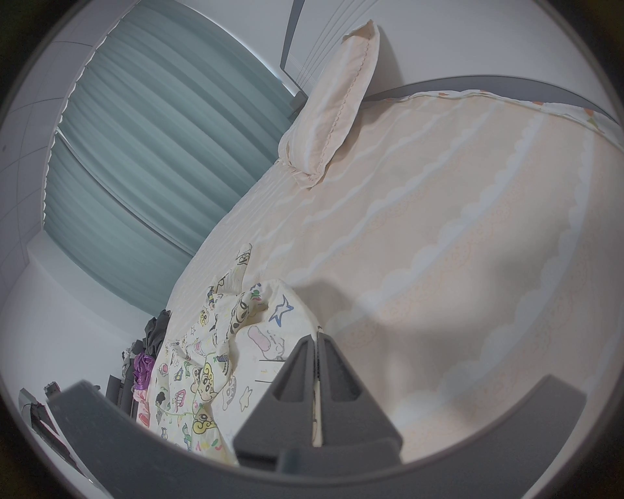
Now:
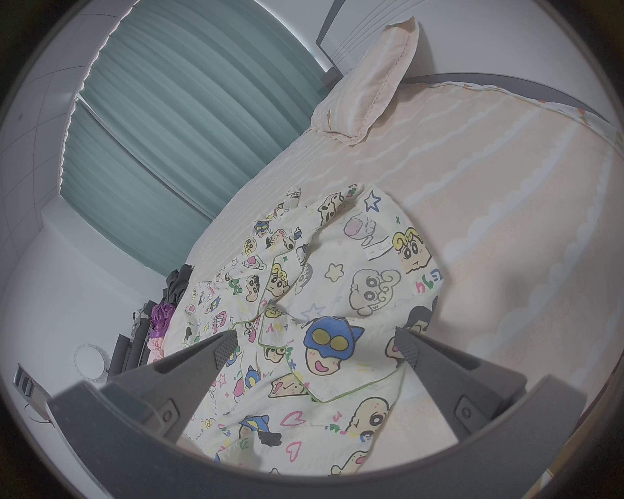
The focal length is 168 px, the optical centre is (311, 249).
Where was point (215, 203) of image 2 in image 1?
[194, 238]
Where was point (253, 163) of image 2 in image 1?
[228, 196]
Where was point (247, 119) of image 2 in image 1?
[218, 152]
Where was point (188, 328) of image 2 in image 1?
[162, 393]
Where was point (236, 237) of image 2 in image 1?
[202, 292]
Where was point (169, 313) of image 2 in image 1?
[150, 365]
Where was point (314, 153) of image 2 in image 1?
[274, 195]
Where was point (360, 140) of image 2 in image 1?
[318, 181]
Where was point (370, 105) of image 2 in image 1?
[328, 134]
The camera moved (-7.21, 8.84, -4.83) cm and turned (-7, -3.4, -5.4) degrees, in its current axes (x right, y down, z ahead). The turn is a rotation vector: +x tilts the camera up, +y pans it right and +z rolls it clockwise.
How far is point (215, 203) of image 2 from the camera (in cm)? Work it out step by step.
Match in image 1: (194, 238)
Lens distortion: too large to triangulate
Estimated depth: about 155.8 cm
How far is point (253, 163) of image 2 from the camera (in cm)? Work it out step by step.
Match in image 1: (228, 196)
Lens distortion: too large to triangulate
Estimated depth: about 137.6 cm
